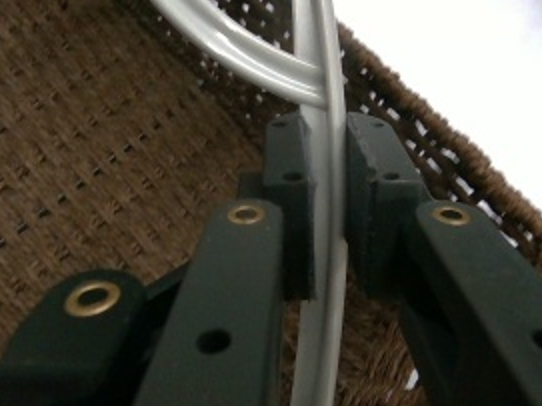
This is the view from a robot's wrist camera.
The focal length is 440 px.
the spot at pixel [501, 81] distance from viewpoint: 36 centimetres.
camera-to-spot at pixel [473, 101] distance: 35 centimetres.
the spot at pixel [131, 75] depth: 27 centimetres.
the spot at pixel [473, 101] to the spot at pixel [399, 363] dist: 23 centimetres.
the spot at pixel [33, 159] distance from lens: 24 centimetres.
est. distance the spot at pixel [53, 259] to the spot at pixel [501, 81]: 37 centimetres.
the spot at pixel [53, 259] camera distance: 23 centimetres.
